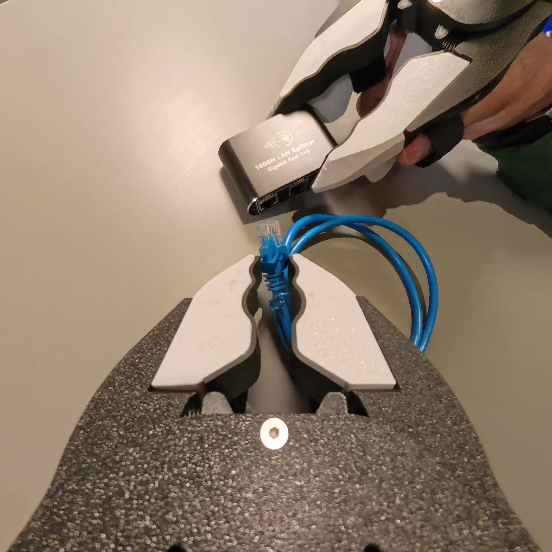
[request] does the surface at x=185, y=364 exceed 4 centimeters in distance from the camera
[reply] yes
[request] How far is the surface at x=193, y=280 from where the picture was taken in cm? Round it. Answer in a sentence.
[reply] That's 15 centimeters.
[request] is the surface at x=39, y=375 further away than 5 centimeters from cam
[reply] yes
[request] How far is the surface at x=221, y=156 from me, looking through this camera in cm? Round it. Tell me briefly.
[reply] Depth: 16 centimeters.
